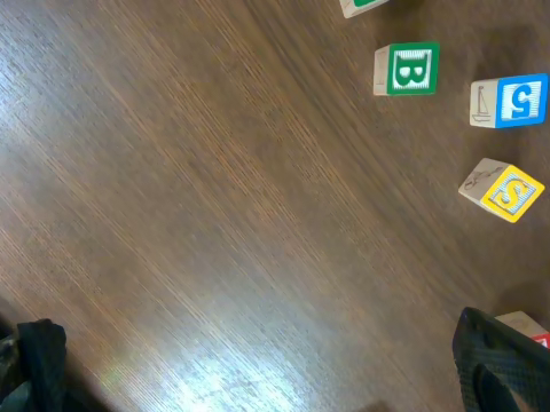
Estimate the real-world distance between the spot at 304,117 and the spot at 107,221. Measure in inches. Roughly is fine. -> Around 7 inches, point to point.
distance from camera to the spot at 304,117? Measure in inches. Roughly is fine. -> Estimated at 11 inches.
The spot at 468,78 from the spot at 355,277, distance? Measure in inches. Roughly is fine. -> I get 7 inches.
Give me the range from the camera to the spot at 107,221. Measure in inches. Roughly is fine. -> It's roughly 11 inches from the lens.
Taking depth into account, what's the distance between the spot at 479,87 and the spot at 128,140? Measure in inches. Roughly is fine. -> About 10 inches.
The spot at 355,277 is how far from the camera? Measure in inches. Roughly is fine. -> 12 inches.
